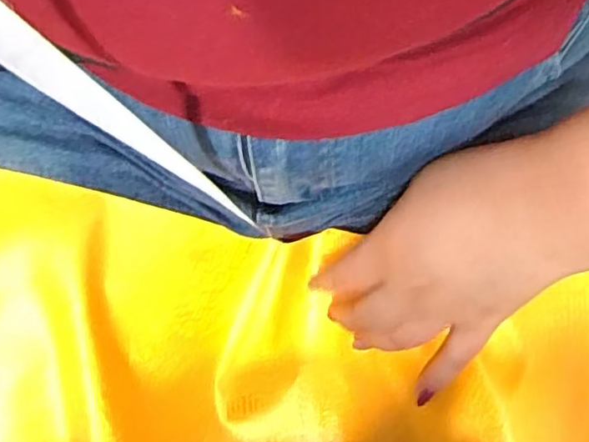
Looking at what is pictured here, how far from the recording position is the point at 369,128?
0.290 m

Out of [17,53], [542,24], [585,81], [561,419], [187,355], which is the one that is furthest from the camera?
[187,355]

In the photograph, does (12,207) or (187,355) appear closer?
(12,207)

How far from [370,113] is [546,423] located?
194 mm

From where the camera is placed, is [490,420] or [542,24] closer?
[542,24]

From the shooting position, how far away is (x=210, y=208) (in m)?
0.386

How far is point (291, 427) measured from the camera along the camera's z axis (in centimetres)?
42.9

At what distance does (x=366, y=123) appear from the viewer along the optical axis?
0.288 meters

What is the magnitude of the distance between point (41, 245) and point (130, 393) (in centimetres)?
9.8

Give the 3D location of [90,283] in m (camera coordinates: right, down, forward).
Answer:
(-0.109, 0.031, 0.367)

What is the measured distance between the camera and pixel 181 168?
0.285 meters

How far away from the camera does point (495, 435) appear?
337mm

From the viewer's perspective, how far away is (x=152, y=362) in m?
0.399

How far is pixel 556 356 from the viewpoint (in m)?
0.331

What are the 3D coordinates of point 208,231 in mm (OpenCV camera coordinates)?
(-50, 4, 389)

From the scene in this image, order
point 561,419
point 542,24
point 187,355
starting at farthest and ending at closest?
point 187,355
point 561,419
point 542,24

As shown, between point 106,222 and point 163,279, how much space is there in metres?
0.048

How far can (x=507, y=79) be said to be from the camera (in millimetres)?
301

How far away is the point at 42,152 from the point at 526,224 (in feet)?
0.879

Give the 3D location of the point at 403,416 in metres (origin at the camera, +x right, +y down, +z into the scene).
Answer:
(0.067, 0.114, 0.375)

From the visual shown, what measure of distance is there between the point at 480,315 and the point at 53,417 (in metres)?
0.234

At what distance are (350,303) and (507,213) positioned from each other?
11.6cm
